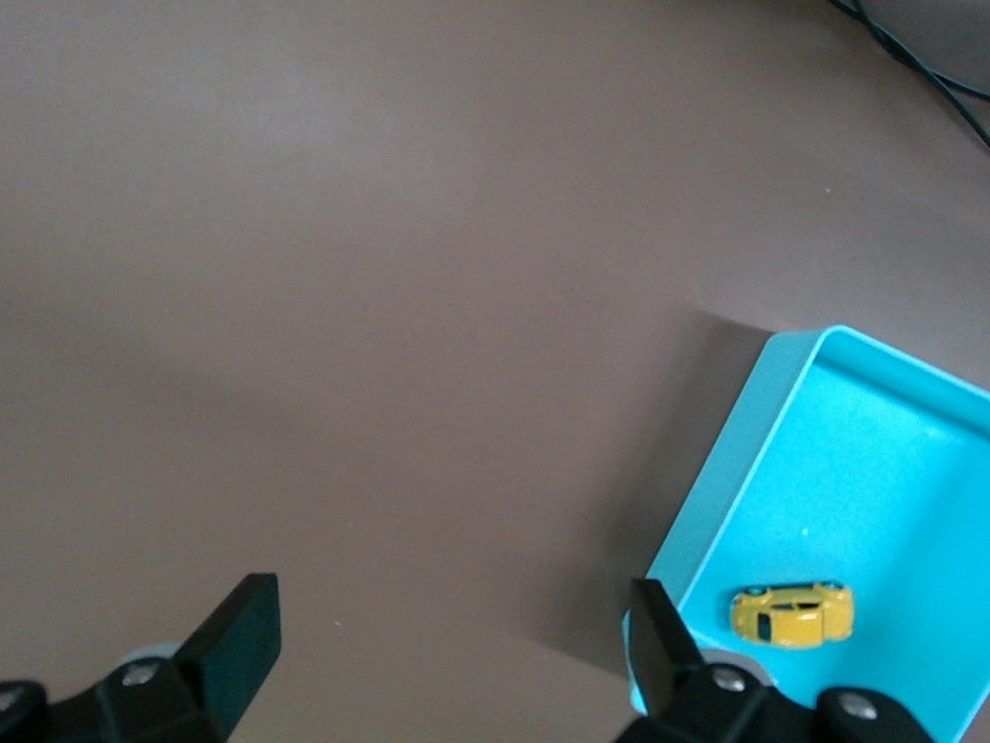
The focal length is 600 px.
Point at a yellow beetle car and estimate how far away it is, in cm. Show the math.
Position in the image: (806, 615)
Opposite edges: (732, 621), (852, 612)
Size in the image = √((852 - 732)² + (621 - 612)²) = 120 px
Real size ≈ 10.1 cm
Distance from the camera = focal length × real size / size in the image = 600 × 10.1 / 120 = 50.5 cm
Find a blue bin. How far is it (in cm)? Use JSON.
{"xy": [846, 468], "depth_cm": 52.5}
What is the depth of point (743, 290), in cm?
51.1
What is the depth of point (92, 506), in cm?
54.1
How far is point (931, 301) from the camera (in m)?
0.510
